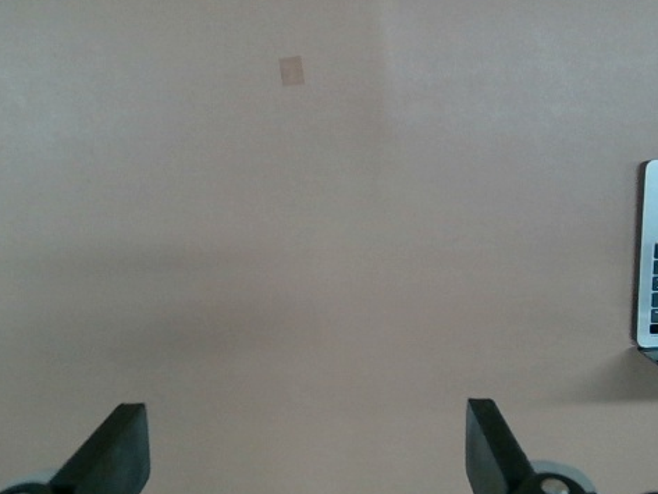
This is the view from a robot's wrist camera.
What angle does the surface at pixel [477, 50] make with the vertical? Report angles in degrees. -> 90
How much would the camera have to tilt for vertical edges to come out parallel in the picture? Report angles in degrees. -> 80
